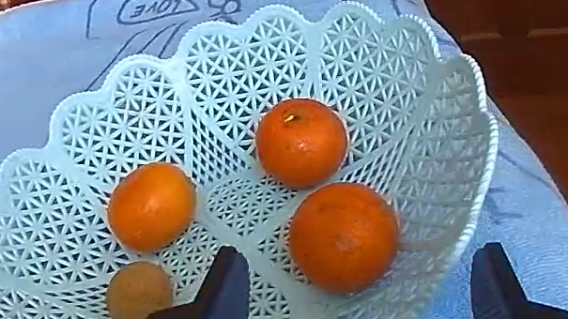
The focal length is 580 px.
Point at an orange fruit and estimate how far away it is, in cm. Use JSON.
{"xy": [342, 235], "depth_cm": 18.6}
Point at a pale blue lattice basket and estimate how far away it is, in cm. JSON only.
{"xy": [414, 113], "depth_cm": 23.4}
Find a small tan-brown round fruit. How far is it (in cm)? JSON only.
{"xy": [138, 290], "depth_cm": 19.9}
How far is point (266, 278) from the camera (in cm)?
21.5
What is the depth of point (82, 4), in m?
0.49
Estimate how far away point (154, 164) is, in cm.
23.5
